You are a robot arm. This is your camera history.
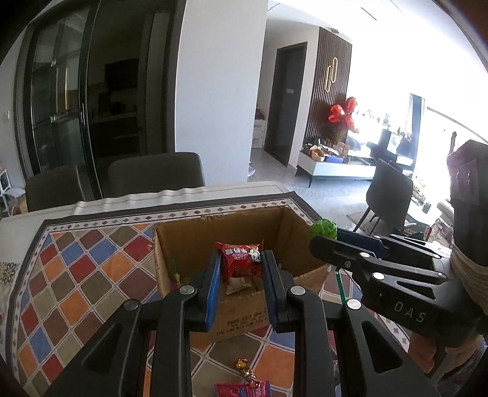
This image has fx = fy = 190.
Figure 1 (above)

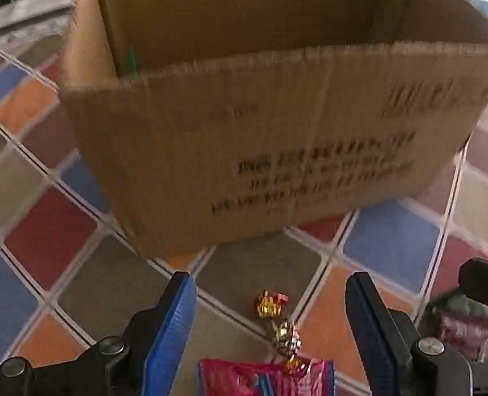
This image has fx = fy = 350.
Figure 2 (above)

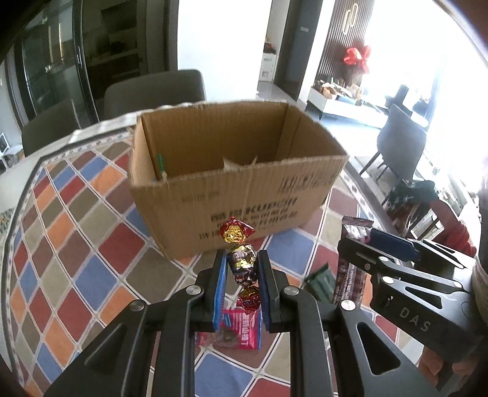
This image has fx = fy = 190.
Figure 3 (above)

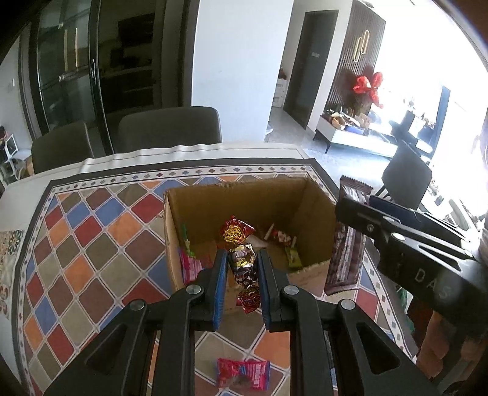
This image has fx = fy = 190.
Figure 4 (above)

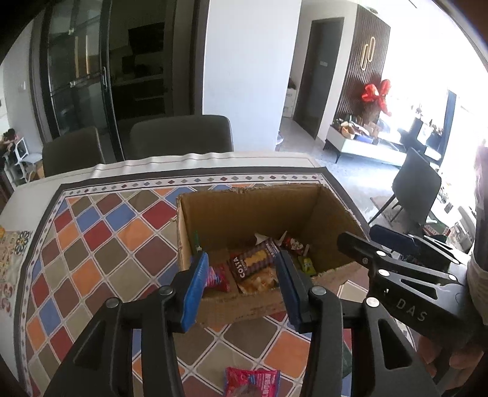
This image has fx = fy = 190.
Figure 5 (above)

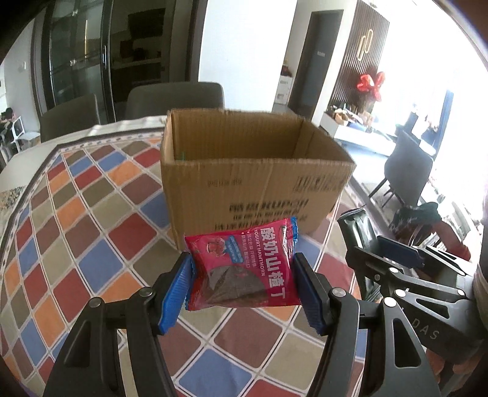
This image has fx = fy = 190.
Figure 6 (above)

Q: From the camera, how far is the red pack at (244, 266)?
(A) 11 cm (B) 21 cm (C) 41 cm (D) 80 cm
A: A
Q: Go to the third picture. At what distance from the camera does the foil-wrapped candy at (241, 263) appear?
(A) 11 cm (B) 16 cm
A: A
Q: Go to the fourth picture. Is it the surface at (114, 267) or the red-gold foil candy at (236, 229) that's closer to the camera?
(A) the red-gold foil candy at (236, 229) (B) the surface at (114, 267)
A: A
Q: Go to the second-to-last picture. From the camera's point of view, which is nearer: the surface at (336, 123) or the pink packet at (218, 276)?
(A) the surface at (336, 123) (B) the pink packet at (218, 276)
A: B
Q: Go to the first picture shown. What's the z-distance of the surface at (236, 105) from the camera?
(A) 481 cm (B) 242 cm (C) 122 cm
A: C
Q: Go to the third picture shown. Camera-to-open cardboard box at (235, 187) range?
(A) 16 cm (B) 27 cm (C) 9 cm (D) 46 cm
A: A
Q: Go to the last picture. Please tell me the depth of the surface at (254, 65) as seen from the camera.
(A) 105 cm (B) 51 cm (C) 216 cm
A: A
